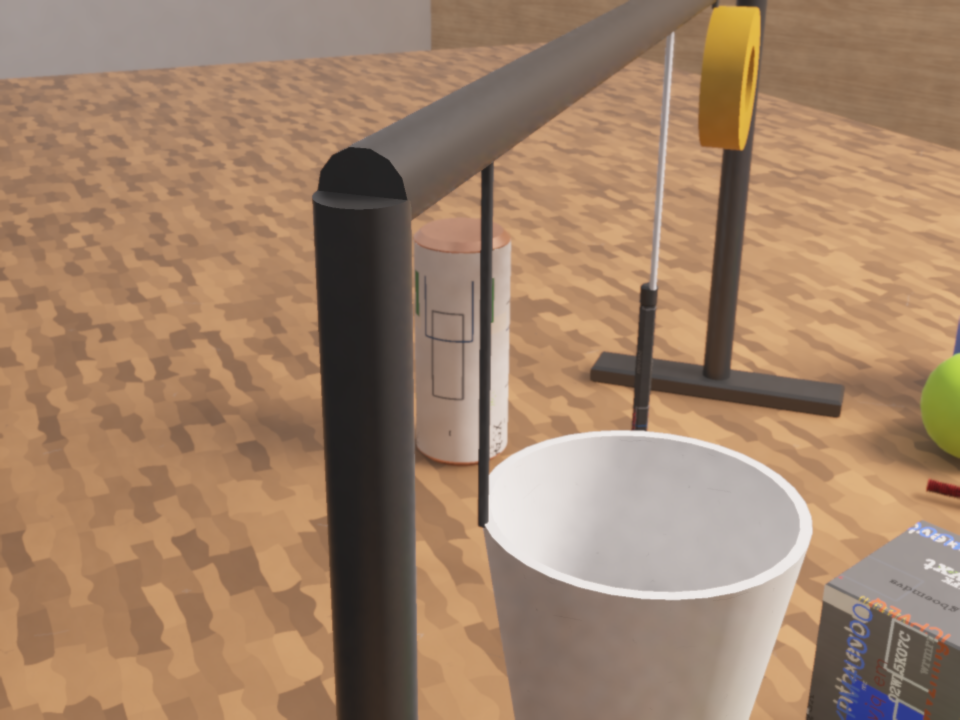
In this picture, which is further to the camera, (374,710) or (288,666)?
(288,666)

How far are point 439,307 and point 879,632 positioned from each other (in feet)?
1.04

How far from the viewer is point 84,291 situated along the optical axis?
37.46 inches

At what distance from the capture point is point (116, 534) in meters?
0.62

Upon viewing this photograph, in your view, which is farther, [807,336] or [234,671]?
[807,336]

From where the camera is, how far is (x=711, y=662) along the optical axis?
11.98 inches

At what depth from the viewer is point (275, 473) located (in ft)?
2.25

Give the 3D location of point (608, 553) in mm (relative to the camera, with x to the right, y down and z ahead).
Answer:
(40, 60, 378)

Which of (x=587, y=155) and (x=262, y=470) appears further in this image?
(x=587, y=155)

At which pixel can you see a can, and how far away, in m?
[458,339], 0.658 m

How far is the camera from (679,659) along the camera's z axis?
0.987 ft

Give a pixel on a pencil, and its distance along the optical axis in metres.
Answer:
(644,357), 0.528 metres

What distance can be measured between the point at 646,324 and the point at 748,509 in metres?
0.18

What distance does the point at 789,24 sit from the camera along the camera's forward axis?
3496 mm

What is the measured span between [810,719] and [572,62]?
0.850ft

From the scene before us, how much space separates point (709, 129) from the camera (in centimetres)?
56.8

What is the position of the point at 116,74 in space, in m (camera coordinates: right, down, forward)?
(-0.538, -0.423, 1.799)

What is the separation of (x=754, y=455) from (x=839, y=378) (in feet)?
0.45

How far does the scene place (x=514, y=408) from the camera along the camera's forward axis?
0.77 meters
